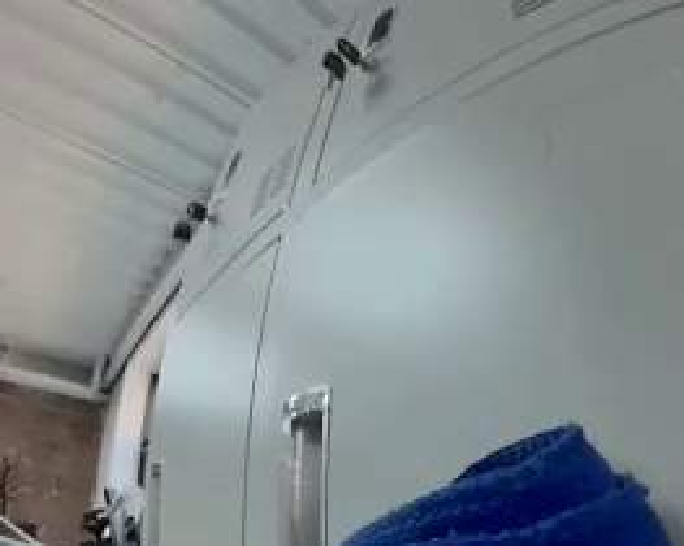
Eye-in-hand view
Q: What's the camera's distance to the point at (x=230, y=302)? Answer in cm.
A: Approximately 36.7 centimetres
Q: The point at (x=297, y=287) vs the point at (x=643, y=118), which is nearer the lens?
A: The point at (x=643, y=118)
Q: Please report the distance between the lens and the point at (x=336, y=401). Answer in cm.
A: Approximately 18.3 centimetres
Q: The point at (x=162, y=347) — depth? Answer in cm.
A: Approximately 346.4 centimetres
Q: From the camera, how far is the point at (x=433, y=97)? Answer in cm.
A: Approximately 25.4 centimetres
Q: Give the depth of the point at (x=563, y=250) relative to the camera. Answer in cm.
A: Approximately 12.2 centimetres
